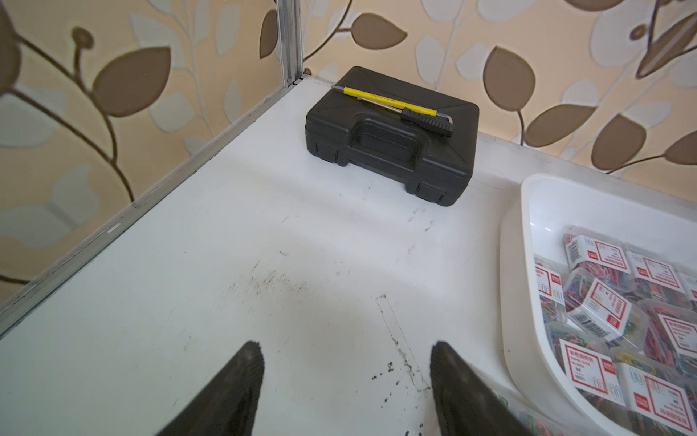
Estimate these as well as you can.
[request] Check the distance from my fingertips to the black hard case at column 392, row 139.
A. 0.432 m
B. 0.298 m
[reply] B
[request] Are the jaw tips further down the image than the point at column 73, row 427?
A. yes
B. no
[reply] B
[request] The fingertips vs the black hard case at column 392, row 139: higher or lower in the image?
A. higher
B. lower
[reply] B
